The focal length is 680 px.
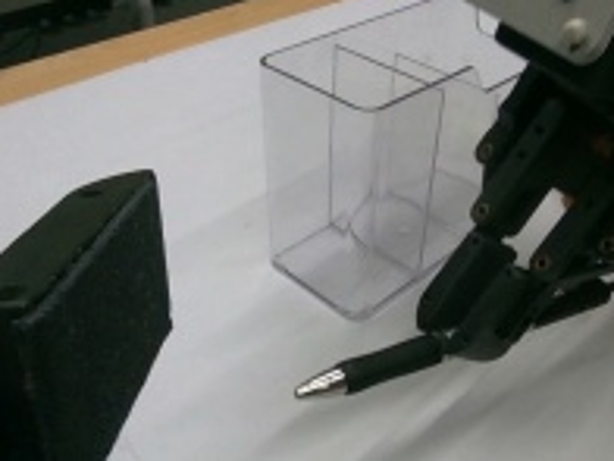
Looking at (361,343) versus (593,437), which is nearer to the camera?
(593,437)

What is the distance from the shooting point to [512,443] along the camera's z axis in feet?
0.80

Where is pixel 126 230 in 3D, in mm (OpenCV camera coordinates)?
(-24, 0, 93)

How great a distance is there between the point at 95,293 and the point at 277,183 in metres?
0.21

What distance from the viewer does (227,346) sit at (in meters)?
0.28

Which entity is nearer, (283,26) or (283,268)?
(283,268)

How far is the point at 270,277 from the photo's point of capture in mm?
320

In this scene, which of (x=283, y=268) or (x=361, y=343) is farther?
(x=283, y=268)

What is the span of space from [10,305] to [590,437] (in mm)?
231

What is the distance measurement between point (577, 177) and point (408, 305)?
10.2cm

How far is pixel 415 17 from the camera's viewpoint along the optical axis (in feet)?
1.05

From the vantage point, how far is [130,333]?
9.5 centimetres

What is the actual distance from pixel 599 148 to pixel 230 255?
178 mm

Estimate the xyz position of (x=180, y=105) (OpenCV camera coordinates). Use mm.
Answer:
(-82, -82, 455)

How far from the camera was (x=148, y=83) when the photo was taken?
47.8 centimetres

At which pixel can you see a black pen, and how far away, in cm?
(383, 368), 22.6 cm

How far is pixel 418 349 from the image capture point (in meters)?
0.23

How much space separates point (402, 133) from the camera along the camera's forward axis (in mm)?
251
